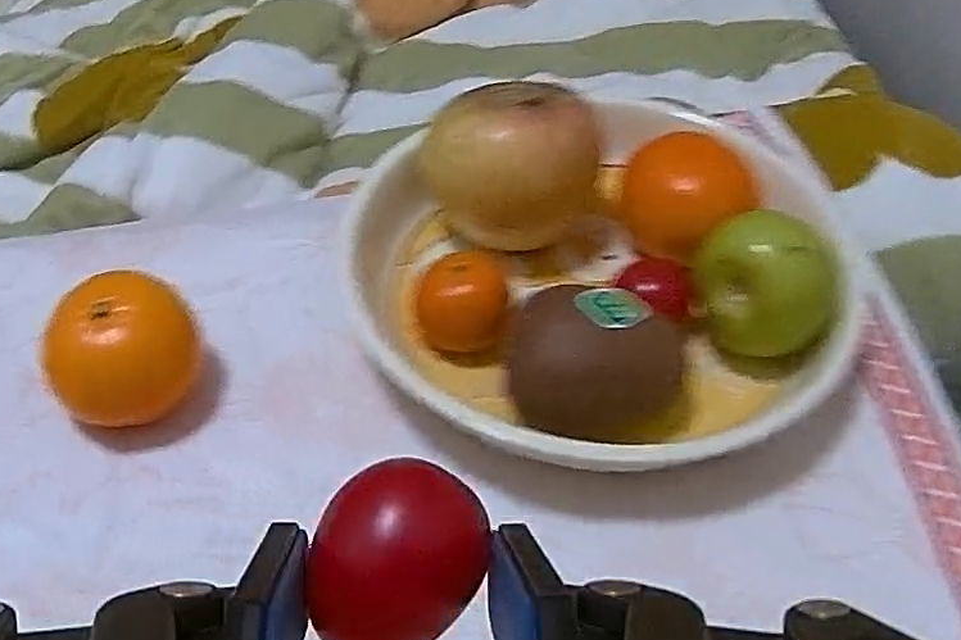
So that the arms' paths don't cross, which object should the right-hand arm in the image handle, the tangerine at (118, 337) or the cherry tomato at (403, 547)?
The cherry tomato
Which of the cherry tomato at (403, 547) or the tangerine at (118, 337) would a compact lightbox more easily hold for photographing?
The cherry tomato
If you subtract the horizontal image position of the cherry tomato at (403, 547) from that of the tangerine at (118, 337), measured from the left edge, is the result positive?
No
